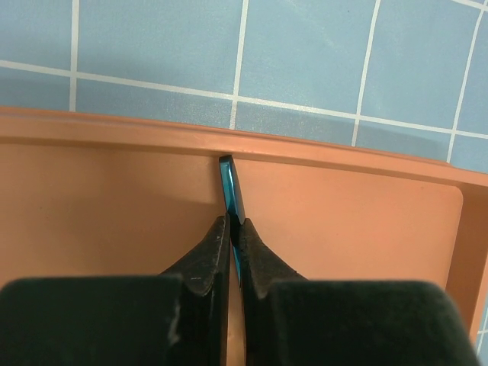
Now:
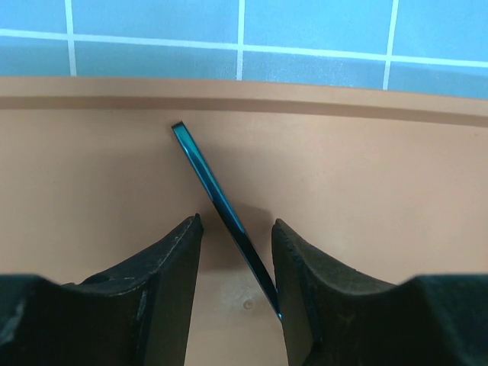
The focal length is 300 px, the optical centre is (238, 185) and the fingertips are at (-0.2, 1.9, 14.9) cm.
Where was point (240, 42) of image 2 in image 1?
[235, 93]
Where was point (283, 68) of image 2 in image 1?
[271, 118]
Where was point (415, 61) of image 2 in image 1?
[378, 121]
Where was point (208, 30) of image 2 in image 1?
[207, 81]
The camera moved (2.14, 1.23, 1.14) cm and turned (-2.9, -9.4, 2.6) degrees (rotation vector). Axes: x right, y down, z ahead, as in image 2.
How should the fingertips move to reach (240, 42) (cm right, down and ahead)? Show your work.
Match in image 1: (235, 93)
Lens distortion: small
Without the rotation = (235, 93) rotated by (2.9, 9.4, -2.6) degrees = (280, 74)
Shift in x = 280 − 240 = 40 px
Pixels from centre = 280 − 238 = 42 px
Depth = (focal length × move right − pixels from centre × move ahead) / shift = (300 × 2.14 − 42 × 1.14) / 40 = (642 − 47.88) / 40 = 594.12 / 40 = 14.9 cm
Right of the camera = (x − centre x) × depth / focal length = (240 − 238) × 14.9 / 300 = 0.1 cm
Down from the camera = (y − centre y) × depth / focal length = (42 − 185) × 14.9 / 300 = -7.1 cm
From the fingertips = (right, down, depth) − fingertips = (0.1, -7.1, 14.9) − (-0.2, 1.9, 14.9) = (0.3, -9.0, 0.0) cm
Would closing now pinch that exact spot? no
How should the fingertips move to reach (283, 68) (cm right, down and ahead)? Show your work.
Match in image 1: (271, 118)
Lens distortion: small
Without the rotation = (271, 118) rotated by (2.9, 9.4, -2.6) degrees = (319, 97)
Shift in x = 319 − 283 = 36 px
Pixels from centre = 319 − 238 = 81 px
Depth = (focal length × move right − pixels from centre × move ahead) / shift = (300 × 2.14 − 81 × 1.14) / 36 = (642 − 92.34) / 36 = 549.66 / 36 = 15.3 cm
Right of the camera = (x − centre x) × depth / focal length = (283 − 238) × 15.3 / 300 = 2.3 cm
Down from the camera = (y − centre y) × depth / focal length = (68 − 185) × 15.3 / 300 = -6.0 cm
From the fingertips = (right, down, depth) − fingertips = (2.3, -6.0, 15.3) − (-0.2, 1.9, 14.9) = (2.5, -7.9, 0.4) cm
Would closing now pinch that exact spot? no
